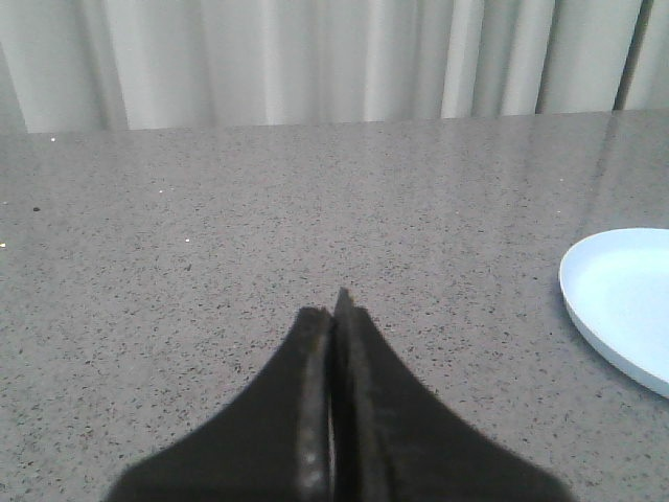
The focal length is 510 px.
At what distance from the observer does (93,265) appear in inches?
16.25

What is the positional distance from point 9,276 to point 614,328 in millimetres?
443

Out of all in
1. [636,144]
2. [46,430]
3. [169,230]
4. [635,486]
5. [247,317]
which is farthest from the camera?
[636,144]

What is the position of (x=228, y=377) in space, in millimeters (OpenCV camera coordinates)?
(-65, 91, 313)

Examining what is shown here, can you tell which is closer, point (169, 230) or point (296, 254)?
point (296, 254)

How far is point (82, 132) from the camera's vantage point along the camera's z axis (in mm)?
659

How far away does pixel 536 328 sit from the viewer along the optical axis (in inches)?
13.70

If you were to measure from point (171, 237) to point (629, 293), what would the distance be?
1.198 feet

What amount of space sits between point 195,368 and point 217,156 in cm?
33.0

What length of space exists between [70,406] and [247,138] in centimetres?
41.1

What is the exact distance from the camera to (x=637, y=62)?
702 millimetres

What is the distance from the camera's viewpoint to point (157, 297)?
0.38m

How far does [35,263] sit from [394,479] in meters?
0.43

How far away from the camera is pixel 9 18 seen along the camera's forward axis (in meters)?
0.58

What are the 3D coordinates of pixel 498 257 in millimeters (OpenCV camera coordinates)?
(132, 24, 418)

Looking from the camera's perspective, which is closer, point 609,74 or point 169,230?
point 169,230

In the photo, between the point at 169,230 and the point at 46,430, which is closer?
the point at 46,430

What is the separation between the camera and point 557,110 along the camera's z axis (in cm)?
73.5

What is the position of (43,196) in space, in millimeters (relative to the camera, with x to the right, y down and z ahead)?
(-291, -32, 514)

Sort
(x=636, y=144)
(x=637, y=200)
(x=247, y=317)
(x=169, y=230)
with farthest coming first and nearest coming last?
1. (x=636, y=144)
2. (x=637, y=200)
3. (x=169, y=230)
4. (x=247, y=317)

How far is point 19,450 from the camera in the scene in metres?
0.27

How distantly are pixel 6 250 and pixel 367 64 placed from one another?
455 mm

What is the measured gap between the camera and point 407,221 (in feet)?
1.54
